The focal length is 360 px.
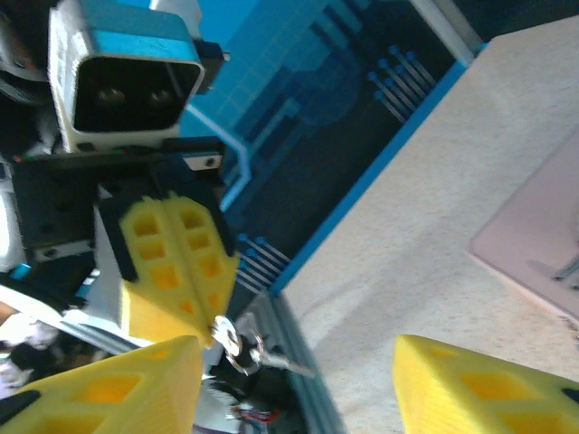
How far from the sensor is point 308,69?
2.464ft

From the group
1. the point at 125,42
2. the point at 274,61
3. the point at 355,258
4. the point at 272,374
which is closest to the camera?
the point at 125,42

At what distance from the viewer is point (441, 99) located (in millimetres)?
747

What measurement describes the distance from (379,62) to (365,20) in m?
0.09

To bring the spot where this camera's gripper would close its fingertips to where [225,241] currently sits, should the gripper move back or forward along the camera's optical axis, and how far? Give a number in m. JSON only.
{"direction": "forward", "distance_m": 0.067}

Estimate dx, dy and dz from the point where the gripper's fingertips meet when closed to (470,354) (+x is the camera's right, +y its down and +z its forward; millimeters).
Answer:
(38, -6, -17)

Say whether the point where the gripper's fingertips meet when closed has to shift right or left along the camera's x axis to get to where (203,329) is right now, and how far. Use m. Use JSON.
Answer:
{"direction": "left", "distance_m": 0.035}

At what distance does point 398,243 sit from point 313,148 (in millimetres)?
324

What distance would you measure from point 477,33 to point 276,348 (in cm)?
78.7

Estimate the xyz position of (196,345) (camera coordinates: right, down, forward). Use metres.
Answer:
(-0.024, 0.032, 0.090)

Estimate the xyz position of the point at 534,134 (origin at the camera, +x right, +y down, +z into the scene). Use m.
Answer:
(0.342, -0.121, 0.492)

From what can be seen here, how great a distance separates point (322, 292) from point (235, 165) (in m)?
0.33

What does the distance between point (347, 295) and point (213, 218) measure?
475 millimetres

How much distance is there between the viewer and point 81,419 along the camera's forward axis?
0.06 metres

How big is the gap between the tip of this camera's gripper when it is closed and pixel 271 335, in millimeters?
648

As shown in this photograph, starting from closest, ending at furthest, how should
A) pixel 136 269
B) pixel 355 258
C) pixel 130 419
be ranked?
pixel 130 419
pixel 136 269
pixel 355 258

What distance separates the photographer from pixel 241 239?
2.707 feet

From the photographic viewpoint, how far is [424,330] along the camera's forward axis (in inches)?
17.33

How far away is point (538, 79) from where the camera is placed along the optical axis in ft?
1.81

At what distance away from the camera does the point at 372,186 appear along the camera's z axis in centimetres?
76.0

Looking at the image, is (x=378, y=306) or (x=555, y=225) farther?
(x=378, y=306)

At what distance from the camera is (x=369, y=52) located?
769 millimetres

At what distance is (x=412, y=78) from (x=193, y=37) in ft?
2.58

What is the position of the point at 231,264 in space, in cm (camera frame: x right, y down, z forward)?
(-2.6, 1.9, 15.7)

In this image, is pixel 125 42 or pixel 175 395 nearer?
pixel 175 395

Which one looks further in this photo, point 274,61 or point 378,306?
point 274,61

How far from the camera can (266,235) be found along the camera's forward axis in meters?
0.84
